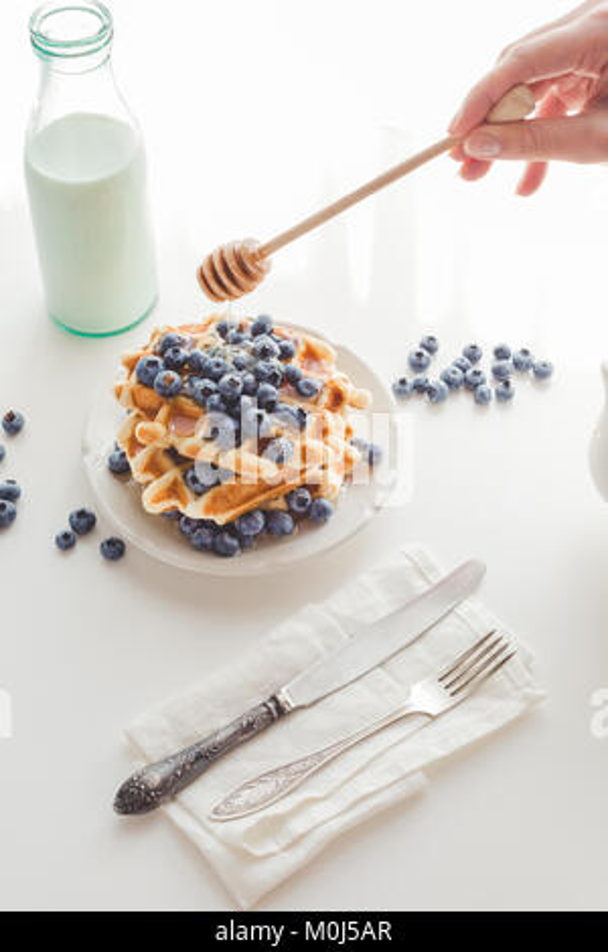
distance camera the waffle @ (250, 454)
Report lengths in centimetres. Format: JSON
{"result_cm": 92.4}
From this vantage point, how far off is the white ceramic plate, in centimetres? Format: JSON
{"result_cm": 95.3}
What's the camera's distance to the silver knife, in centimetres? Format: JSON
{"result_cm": 90.8}
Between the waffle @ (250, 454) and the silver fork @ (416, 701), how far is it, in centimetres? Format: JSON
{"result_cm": 15.6}
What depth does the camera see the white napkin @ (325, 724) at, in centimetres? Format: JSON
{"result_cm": 90.2}
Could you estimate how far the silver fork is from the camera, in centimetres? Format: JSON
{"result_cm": 90.5}
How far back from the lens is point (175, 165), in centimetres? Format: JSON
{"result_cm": 118.2}
